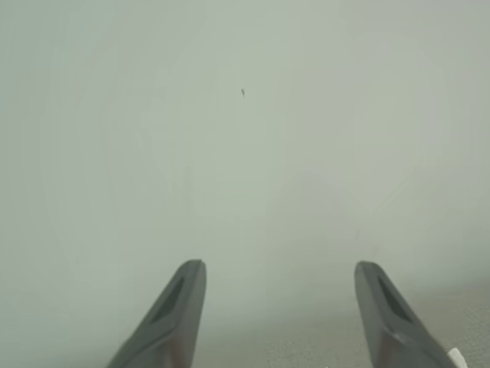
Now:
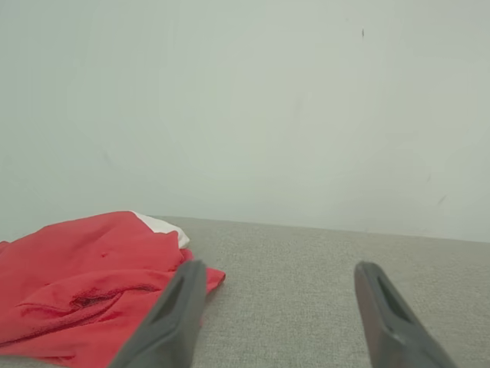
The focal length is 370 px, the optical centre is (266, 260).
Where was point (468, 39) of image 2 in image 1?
[354, 84]
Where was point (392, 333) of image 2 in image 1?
on the gripper
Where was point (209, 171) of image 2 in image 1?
[84, 290]
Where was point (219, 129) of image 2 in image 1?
[82, 239]
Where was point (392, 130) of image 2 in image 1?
[293, 197]
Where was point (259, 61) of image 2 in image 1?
[112, 150]
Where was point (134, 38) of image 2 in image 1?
out of view
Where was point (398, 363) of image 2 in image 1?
on the gripper
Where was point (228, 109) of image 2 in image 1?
[88, 214]
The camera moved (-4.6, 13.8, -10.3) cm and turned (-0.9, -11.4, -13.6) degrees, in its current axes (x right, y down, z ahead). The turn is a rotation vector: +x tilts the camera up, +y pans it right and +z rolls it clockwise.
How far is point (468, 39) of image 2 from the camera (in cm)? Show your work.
Same point in image 1: (354, 84)
Lens distortion: too large to triangulate
Depth ≈ 52.9 cm
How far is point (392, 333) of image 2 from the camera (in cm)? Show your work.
Same point in image 1: it moves with the camera, so can't triangulate
Depth ≈ 8.1 cm
